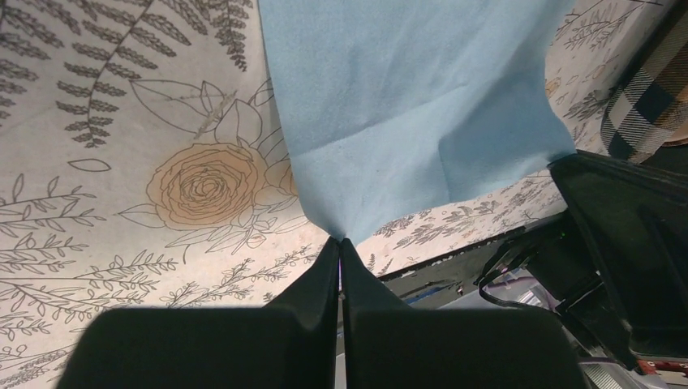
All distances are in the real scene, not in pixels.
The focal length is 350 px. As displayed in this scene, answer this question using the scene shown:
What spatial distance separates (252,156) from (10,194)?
0.07 m

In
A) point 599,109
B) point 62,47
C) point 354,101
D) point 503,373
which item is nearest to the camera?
point 503,373

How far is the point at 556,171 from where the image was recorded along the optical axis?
0.15 meters

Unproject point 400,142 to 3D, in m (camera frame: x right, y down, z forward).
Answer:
(0.024, -0.024, 0.151)

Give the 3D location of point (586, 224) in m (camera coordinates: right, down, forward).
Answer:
(0.108, 0.012, 0.155)

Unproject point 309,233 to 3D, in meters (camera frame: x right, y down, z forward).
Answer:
(-0.018, 0.018, 0.174)

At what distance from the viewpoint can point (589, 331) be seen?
1.169 ft

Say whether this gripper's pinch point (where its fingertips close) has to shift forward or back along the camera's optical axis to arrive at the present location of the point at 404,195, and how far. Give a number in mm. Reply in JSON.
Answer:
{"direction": "forward", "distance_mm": 27}

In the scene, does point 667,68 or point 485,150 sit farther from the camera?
point 667,68

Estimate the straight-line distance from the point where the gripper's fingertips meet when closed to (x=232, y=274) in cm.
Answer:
5.7

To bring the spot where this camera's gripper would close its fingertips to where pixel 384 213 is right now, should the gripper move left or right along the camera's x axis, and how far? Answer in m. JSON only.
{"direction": "right", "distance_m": 0.022}

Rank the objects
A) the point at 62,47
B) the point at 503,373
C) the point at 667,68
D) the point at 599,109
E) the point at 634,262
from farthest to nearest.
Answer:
the point at 599,109 → the point at 667,68 → the point at 634,262 → the point at 62,47 → the point at 503,373

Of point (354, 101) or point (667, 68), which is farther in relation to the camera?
point (667, 68)

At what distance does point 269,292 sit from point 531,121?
0.521 feet

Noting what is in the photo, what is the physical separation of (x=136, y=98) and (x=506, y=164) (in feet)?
0.49

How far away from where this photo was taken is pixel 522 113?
0.16 m

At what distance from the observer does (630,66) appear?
22.5 centimetres

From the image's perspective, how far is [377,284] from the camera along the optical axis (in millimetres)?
93

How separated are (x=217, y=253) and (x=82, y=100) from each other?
8.2cm

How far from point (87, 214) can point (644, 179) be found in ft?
0.65

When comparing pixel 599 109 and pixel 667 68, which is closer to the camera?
pixel 667 68

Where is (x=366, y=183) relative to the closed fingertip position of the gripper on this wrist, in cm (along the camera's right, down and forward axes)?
(1.1, -2.5, 0.4)

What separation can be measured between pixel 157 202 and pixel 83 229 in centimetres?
2.3

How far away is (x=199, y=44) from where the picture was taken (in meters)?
0.09

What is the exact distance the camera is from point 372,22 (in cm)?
10.8

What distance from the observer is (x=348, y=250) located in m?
0.12

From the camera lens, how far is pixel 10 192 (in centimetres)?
9.0
